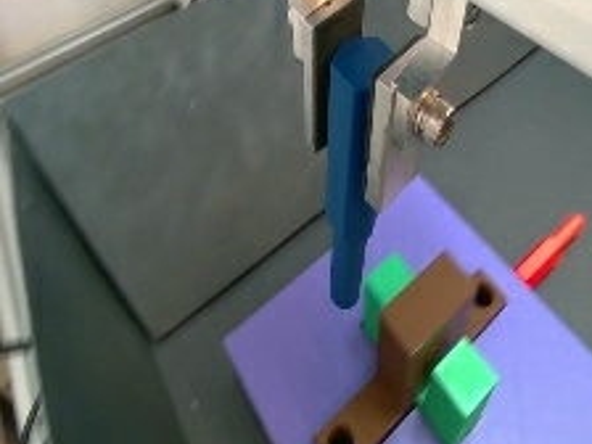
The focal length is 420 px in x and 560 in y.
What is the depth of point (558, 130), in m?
0.528
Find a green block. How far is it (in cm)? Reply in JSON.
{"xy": [455, 395], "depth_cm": 26.1}
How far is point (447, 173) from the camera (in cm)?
50.3
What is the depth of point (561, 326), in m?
0.339
